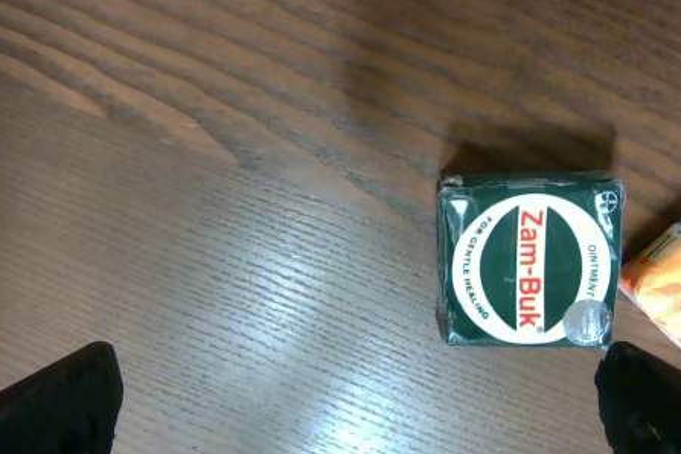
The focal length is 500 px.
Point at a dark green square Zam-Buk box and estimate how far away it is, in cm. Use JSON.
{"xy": [530, 224], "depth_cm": 17.2}
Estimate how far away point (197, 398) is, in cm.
23.0
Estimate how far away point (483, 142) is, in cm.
19.4
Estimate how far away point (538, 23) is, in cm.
18.3
